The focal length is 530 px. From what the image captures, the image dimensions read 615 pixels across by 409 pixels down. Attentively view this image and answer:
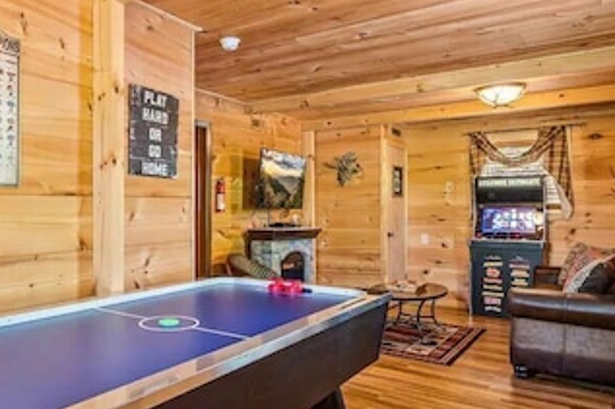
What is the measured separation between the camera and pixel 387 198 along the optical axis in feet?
23.0

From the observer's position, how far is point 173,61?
3.08 meters

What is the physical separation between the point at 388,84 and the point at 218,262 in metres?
2.35

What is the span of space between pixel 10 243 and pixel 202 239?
10.00 ft

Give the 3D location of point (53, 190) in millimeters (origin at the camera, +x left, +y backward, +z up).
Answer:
(1199, -2310, 65)

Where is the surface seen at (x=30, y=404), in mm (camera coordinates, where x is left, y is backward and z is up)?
(606, -1059, -439)

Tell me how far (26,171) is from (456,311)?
5.87 m

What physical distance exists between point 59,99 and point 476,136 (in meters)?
5.86

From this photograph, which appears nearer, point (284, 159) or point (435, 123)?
point (284, 159)

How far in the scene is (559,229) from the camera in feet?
22.8

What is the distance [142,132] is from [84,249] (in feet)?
2.38

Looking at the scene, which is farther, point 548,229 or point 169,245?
point 548,229

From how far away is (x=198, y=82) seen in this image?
4.79 m

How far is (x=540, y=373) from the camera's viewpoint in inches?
174

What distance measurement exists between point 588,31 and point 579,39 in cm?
19

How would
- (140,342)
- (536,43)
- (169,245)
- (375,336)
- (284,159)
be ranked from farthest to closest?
1. (284,159)
2. (536,43)
3. (169,245)
4. (375,336)
5. (140,342)

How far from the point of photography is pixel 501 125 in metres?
7.16

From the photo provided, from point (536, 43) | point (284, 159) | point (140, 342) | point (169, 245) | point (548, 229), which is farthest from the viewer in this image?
point (548, 229)

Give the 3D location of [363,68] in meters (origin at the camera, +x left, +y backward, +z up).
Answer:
(-0.42, -4.71, 1.15)

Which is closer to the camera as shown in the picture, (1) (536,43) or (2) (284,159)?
(1) (536,43)

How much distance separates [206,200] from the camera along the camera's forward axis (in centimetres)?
518

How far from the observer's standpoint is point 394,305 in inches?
245

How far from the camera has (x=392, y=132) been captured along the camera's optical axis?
721 centimetres
